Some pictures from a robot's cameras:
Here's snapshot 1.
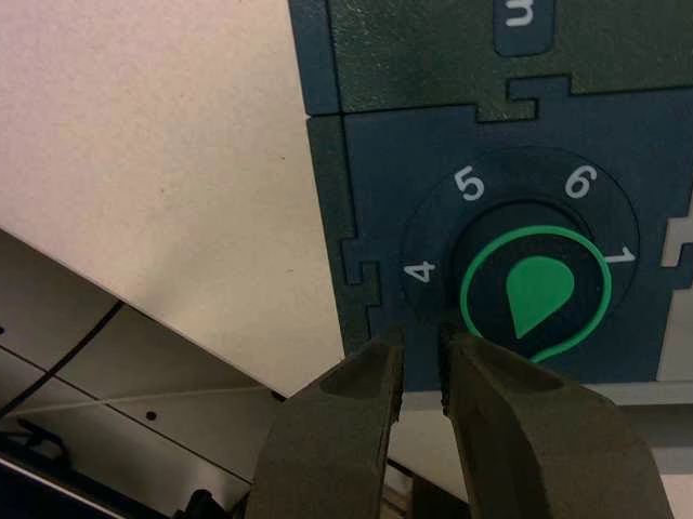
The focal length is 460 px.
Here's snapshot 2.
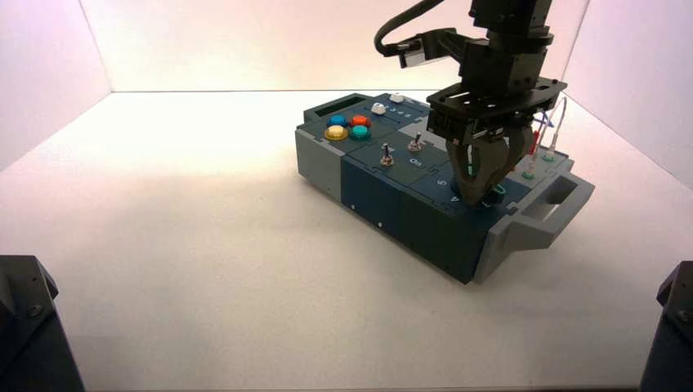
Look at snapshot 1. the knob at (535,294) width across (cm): 4
